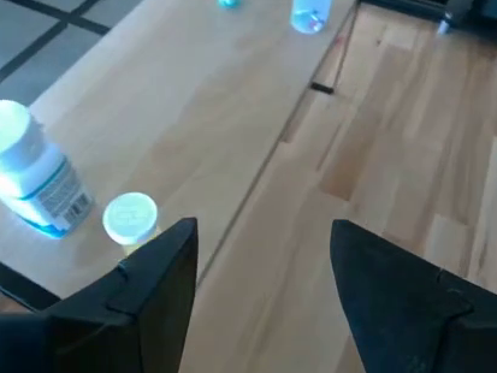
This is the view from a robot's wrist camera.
Q: To get to the white bottle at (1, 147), must the white cap at (130, 215) move right or left in the picture?
A: left
Q: To head to the white bottle, should the white cap at (130, 215) move down or up in the image?
A: up
Q: Quick check: if the gripper pushes 4cm straight ahead, do the fingertips stop short of the white cap at (130, 215)? True or false?
A: true
